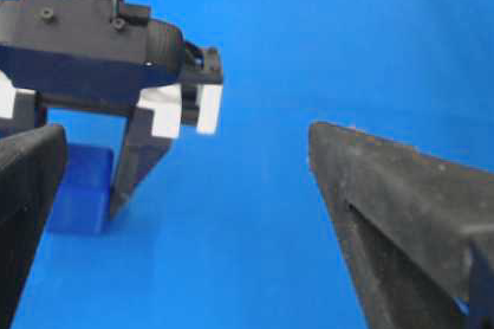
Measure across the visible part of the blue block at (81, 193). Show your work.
Actual size ~ 5.0 cm
Edge pixels: (74, 233), (90, 147)
Size in the image = sqrt((90 - 74)**2 + (233 - 147)**2) = 87 px
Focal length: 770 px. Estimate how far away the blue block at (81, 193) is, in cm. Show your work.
Distance from the camera = focal length * actual size / size in the image = 770 * 5.0 / 87 = 44.3 cm
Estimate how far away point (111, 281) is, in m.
0.445
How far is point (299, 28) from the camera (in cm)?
66.2
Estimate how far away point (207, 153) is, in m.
0.537
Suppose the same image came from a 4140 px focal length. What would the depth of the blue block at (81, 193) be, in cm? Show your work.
Distance from the camera = focal length * actual size / size in the image = 4140 * 5.0 / 87 = 237.9 cm
